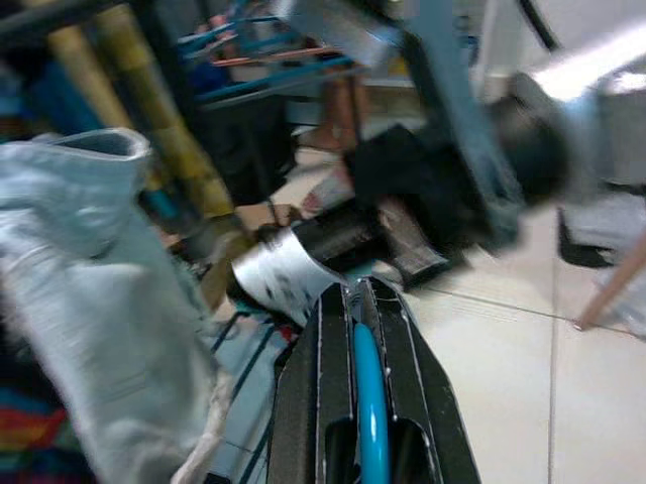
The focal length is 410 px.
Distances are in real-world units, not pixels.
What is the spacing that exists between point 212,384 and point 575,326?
0.94 metres

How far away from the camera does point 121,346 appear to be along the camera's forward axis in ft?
0.92

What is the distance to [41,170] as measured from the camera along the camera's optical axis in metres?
0.27

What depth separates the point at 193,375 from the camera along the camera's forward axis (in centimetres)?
36.8

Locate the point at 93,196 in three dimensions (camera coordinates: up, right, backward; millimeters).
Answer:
(32, -169, -295)

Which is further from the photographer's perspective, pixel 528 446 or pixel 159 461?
pixel 528 446

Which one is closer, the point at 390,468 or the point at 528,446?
the point at 390,468

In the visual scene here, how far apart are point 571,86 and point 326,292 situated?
0.13 metres

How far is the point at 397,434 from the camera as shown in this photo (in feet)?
0.22

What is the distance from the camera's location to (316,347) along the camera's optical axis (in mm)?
77

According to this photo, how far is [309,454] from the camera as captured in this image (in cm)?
6.1

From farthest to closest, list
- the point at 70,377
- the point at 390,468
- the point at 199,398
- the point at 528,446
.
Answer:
the point at 528,446 → the point at 199,398 → the point at 70,377 → the point at 390,468

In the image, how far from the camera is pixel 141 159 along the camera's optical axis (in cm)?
31.9

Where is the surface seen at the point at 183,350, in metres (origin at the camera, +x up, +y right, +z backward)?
(-0.100, -0.130, -0.370)

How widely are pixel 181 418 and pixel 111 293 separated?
0.12 metres

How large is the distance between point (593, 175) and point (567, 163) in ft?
0.04

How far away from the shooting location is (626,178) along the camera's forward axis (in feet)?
0.52

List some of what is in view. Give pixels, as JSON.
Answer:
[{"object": "blue hanger", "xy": [370, 404]}]
